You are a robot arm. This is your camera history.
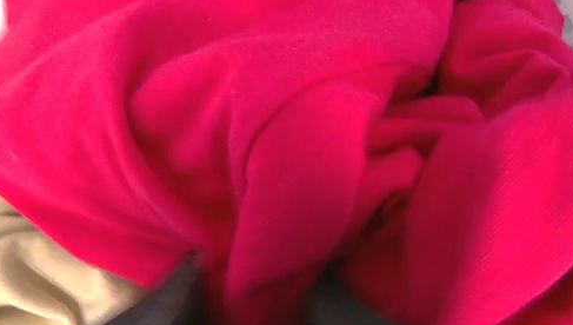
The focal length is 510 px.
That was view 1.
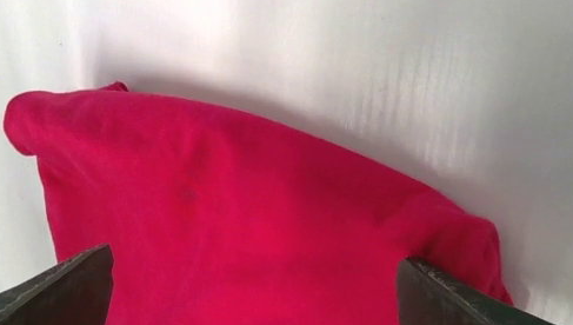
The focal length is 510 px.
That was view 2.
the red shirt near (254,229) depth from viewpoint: 18 cm.
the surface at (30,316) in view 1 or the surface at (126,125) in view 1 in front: The surface at (126,125) in view 1.
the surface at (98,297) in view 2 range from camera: 13 cm.
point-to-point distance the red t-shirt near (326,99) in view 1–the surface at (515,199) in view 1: 4 cm.
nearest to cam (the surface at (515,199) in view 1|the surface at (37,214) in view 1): The surface at (515,199) in view 1.
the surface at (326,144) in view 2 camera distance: 17 cm.
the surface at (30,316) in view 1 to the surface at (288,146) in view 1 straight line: 11 cm.
